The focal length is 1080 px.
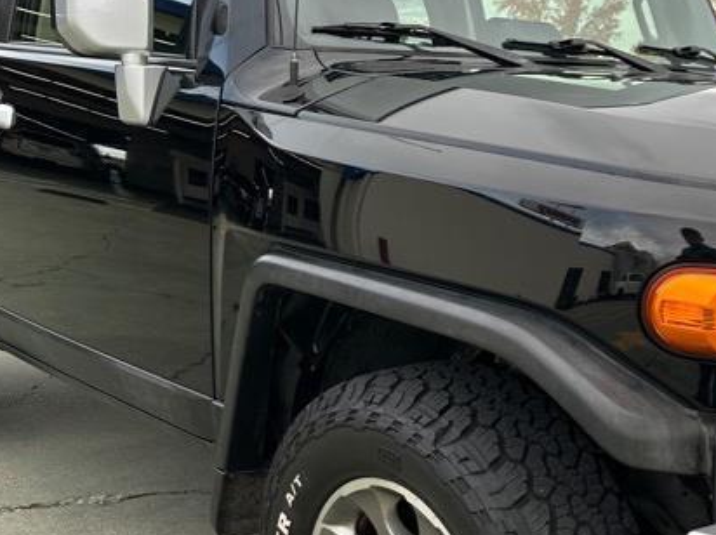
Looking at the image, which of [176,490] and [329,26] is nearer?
[329,26]

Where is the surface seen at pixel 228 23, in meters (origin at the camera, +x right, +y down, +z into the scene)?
(-0.28, -0.54, 2.48)

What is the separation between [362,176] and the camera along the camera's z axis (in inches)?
80.1

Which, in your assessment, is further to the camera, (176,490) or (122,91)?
(176,490)

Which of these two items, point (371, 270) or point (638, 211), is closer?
point (638, 211)

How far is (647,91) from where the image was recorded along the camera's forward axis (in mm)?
2241

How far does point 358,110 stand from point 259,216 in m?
0.32

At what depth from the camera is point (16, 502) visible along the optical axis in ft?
12.1

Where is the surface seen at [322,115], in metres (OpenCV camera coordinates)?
(-0.07, -0.30, 2.18)

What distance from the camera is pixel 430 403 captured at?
189cm

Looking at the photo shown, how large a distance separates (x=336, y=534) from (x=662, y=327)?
0.83 m

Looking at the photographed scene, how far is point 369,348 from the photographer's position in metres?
2.31

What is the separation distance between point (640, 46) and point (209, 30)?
1152 mm

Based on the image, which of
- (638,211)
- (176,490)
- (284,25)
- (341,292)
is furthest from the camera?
(176,490)

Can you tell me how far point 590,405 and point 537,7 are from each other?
1.45 meters

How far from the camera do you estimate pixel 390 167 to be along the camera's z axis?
6.53 feet

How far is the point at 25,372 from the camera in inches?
202

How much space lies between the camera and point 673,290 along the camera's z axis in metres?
1.60

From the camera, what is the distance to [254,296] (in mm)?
2239

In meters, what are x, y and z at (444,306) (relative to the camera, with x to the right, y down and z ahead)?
(0.15, 0.07, 1.85)

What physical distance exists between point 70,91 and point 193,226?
0.68m

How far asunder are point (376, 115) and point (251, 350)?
556mm

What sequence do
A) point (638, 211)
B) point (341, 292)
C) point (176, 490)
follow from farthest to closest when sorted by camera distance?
1. point (176, 490)
2. point (341, 292)
3. point (638, 211)
